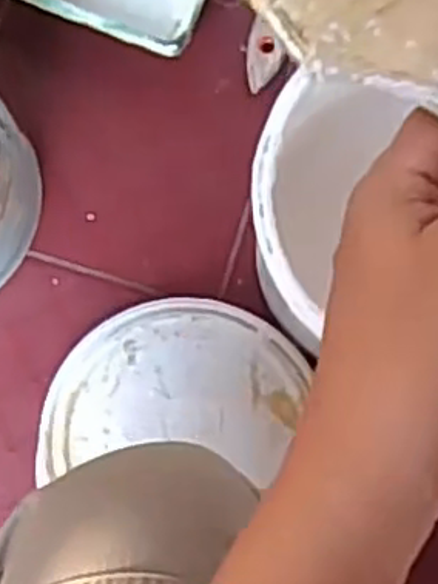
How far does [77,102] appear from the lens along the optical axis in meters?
0.629

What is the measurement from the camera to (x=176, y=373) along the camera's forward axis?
612 millimetres

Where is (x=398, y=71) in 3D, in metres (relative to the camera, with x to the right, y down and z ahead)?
(0.054, -0.066, 0.295)

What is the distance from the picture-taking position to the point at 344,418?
265mm

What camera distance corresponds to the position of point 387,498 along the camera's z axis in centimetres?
25.9

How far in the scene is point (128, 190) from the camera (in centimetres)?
63.7

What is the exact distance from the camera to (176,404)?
61.4 cm

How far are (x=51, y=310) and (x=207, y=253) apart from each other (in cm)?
11.2

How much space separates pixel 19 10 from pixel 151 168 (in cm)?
13.4

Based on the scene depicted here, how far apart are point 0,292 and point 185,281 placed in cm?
12.5

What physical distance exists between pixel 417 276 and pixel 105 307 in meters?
0.407

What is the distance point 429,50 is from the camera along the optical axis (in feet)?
0.971

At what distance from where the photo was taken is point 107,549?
37.4 cm

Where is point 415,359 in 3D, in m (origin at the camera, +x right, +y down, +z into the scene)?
(0.051, 0.018, 0.256)

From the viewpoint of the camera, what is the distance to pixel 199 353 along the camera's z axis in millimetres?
610

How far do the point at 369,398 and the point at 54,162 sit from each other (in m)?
0.424

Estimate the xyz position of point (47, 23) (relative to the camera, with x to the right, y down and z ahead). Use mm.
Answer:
(-111, -173, 616)
